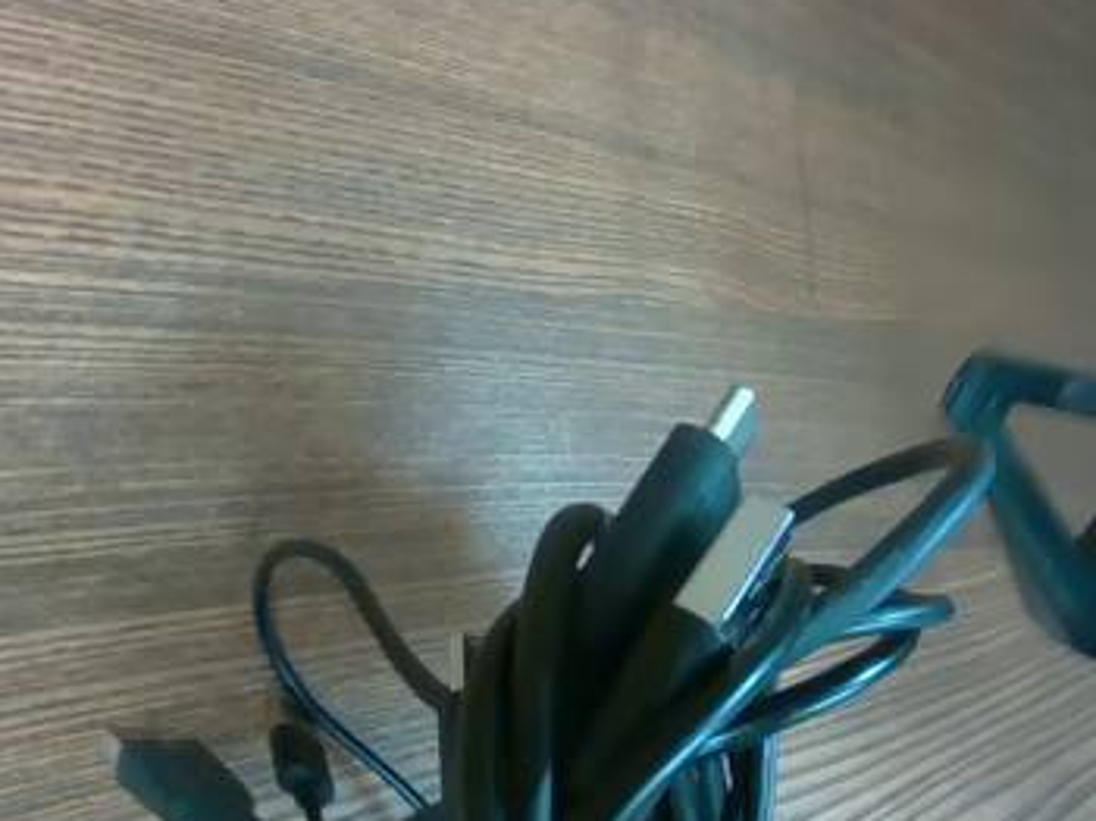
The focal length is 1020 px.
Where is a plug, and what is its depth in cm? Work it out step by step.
Pixel: (170, 775)
Opposite edges: (160, 815), (212, 753)
Size in the image = √((212 - 160)² + (815 - 753)²) = 81 px
Actual size ≈ 1.7 cm
Depth = focal length · actual size / size in the image = 1020 · 1.7 / 81 = 21.4 cm
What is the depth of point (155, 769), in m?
0.220
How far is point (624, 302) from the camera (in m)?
0.334
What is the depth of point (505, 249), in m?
0.302
